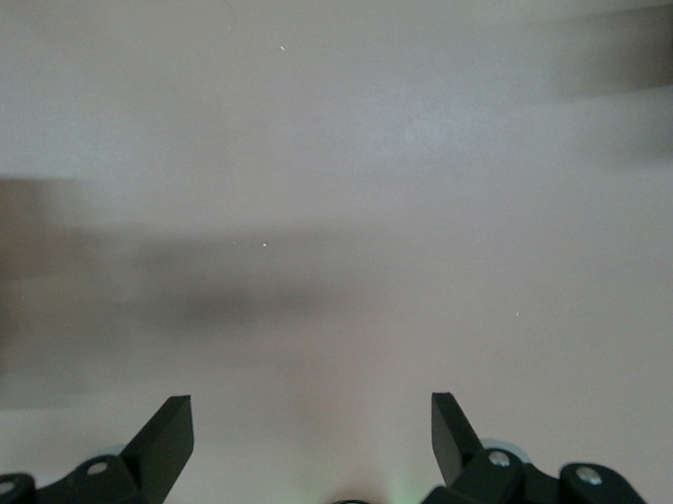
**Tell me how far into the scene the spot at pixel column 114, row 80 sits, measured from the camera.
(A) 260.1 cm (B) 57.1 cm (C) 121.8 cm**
B

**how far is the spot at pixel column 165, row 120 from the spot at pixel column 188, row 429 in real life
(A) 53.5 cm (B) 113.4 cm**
A

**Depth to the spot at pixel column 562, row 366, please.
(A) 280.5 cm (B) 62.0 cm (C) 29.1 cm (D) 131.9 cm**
B

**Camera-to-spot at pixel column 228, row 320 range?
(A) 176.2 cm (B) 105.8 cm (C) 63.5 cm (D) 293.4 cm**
C

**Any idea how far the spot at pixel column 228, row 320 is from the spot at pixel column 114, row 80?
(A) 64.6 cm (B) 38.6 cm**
B

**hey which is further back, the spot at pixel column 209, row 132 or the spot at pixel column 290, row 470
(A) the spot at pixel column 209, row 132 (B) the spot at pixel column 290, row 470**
B

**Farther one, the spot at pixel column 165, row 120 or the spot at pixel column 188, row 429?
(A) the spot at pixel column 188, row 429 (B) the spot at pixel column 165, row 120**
B

